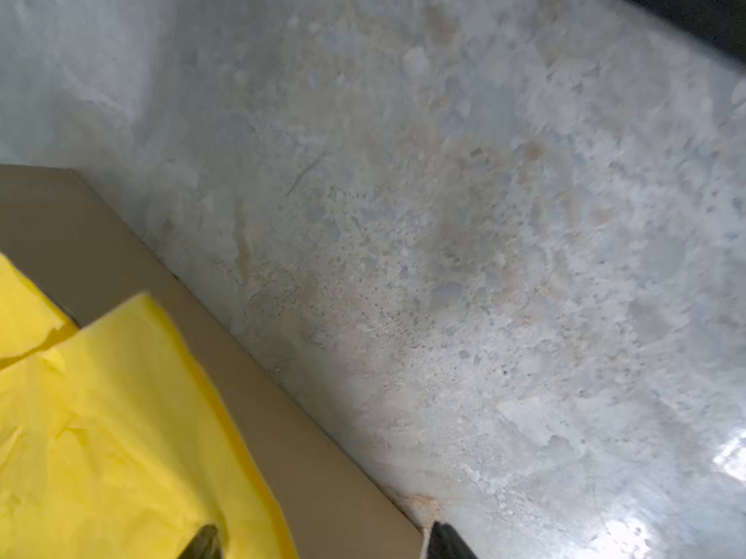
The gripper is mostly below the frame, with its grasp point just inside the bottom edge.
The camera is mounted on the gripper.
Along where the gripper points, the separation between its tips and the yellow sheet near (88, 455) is 3.4 centimeters.
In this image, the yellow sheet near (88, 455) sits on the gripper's left.
